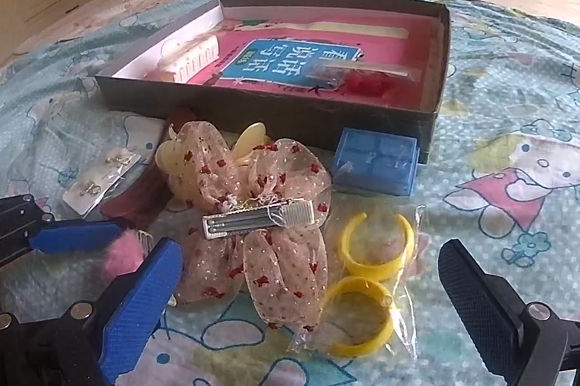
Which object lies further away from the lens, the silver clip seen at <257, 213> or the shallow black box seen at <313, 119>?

shallow black box

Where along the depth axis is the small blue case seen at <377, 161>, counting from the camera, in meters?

0.160

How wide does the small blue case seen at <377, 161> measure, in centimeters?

4.2

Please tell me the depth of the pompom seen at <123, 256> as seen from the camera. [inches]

5.1

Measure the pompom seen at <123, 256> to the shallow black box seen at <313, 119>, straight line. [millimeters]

128

